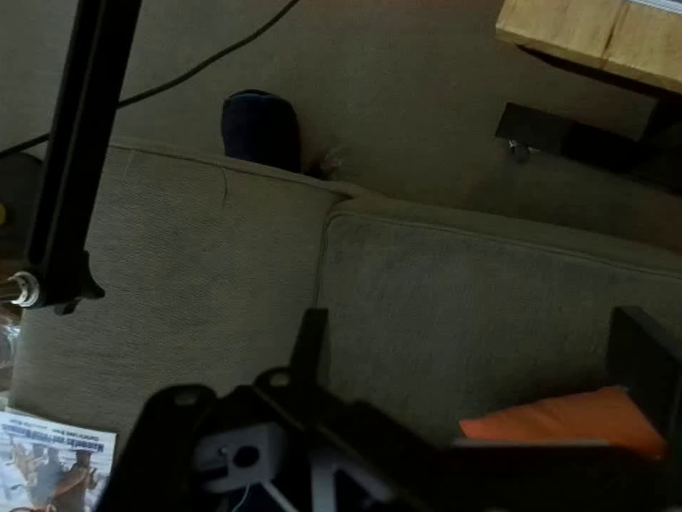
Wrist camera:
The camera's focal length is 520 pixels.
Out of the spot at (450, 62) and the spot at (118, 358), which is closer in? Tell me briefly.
Should be the spot at (118, 358).
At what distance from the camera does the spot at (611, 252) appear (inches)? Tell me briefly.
Its depth is about 29.4 in.
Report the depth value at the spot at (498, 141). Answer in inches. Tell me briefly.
That's 45.4 in.
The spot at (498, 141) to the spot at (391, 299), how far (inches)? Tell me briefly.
Approximately 21.8 in.
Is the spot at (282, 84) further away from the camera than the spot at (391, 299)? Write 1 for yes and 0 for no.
1
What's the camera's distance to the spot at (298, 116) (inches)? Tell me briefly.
About 50.5 in from the camera.
